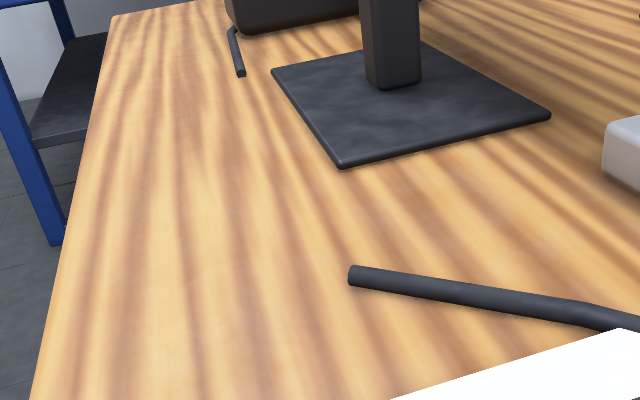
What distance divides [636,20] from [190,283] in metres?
0.796

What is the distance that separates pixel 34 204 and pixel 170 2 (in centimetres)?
208.9

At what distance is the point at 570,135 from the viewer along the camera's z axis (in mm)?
595

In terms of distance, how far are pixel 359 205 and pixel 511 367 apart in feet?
0.741

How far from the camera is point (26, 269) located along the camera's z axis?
6.533 feet

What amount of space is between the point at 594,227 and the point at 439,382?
7.82 inches

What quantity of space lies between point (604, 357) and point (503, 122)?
331 millimetres

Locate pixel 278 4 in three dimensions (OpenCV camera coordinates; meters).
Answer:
(-0.076, -0.358, 1.090)

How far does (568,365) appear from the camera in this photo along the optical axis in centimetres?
33.3

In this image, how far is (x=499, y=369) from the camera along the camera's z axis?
337mm

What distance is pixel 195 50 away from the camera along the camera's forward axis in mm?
1090

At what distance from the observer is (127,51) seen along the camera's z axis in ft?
3.783

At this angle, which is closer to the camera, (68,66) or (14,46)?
(68,66)

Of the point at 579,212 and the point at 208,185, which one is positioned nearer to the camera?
the point at 579,212

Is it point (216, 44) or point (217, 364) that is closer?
point (217, 364)

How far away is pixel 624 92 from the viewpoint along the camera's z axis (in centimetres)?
67.0

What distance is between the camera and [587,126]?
60.8 centimetres

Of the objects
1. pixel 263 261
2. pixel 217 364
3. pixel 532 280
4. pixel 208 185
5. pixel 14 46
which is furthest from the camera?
pixel 14 46

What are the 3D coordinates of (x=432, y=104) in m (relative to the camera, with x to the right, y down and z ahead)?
(0.129, -0.109, 0.682)

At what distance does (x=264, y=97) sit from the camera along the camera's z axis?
2.676 feet

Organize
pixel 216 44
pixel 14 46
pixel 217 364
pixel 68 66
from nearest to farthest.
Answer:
1. pixel 217 364
2. pixel 216 44
3. pixel 68 66
4. pixel 14 46

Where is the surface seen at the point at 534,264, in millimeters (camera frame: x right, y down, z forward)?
(154, 46, 427)

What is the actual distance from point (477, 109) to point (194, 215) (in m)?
0.326
